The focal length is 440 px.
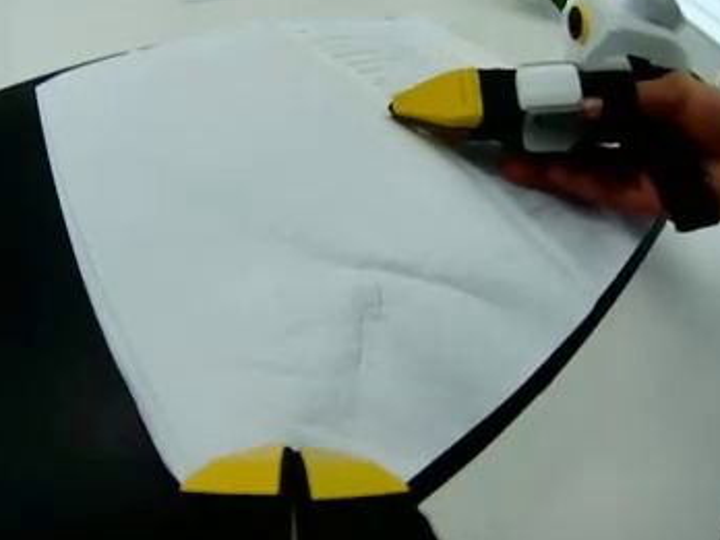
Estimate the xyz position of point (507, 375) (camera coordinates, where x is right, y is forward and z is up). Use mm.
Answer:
(55, 152, -39)

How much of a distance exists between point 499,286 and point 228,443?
12.3cm

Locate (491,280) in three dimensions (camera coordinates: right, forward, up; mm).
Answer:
(56, 181, -5)

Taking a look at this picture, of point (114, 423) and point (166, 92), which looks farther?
point (166, 92)

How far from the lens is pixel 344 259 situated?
0.563 ft

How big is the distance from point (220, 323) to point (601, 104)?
0.20 m

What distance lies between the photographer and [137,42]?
26.8cm

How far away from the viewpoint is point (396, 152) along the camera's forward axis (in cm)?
22.5

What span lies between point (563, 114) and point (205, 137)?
18.0cm

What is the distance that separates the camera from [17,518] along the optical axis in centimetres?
8.4

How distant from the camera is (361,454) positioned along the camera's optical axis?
0.12m

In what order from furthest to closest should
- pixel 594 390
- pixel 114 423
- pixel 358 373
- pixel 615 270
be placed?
pixel 615 270, pixel 594 390, pixel 358 373, pixel 114 423

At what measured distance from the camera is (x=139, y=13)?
0.31 m

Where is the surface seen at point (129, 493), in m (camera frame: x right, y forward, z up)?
(-0.064, 0.103, -0.067)

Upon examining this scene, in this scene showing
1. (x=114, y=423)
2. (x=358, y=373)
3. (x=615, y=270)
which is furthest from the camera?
(x=615, y=270)

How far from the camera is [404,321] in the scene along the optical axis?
15.9 centimetres

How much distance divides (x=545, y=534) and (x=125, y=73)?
0.33 meters

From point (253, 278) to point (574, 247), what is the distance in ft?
0.53

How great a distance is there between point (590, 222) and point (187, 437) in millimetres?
230

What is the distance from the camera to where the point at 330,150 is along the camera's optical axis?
0.21 m

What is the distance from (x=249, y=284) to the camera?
15.6cm

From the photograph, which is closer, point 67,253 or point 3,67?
point 67,253

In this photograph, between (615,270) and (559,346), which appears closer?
(559,346)
